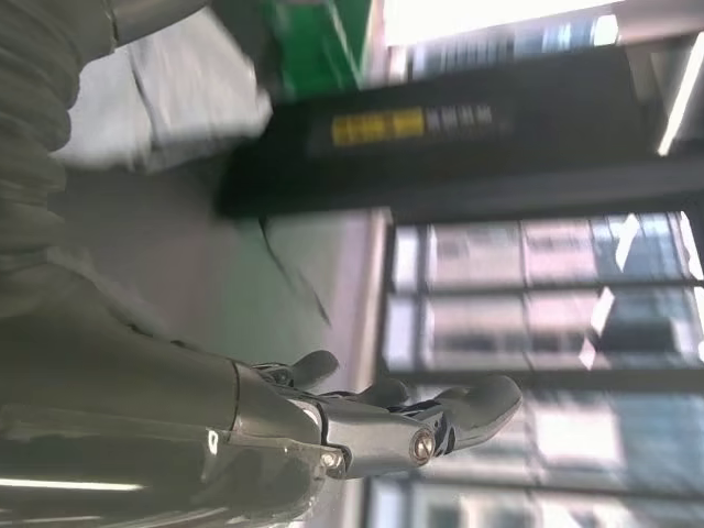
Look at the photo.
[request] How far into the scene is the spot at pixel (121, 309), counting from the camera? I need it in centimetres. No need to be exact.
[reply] Roughly 37 cm.
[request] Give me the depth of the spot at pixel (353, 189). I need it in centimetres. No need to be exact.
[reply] Depth: 44 cm.
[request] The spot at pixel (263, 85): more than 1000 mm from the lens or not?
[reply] no
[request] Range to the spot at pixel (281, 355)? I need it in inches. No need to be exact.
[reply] Close to 25 in.
